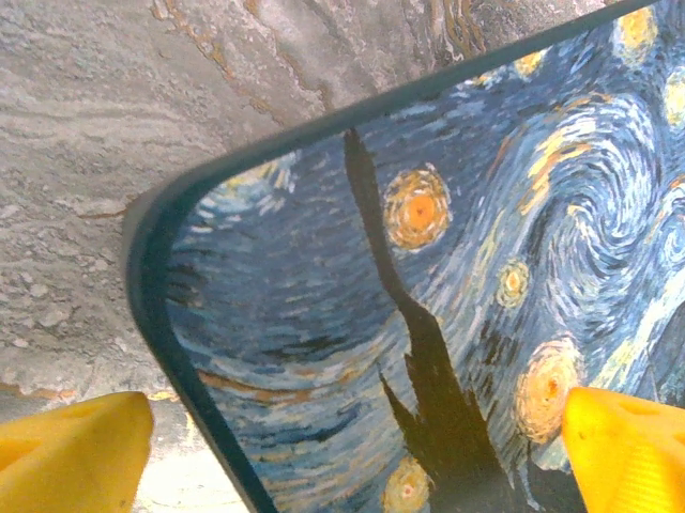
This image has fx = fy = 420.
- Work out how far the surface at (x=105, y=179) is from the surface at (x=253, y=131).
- My estimate is 1.7 inches.
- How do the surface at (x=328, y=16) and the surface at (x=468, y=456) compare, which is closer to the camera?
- Closer: the surface at (x=468, y=456)
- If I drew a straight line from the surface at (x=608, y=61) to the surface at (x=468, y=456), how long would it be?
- About 3.3 inches, straight-line.
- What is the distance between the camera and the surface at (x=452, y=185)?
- Depth: 2.6 inches.
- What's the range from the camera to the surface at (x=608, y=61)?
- 3.3 inches from the camera.
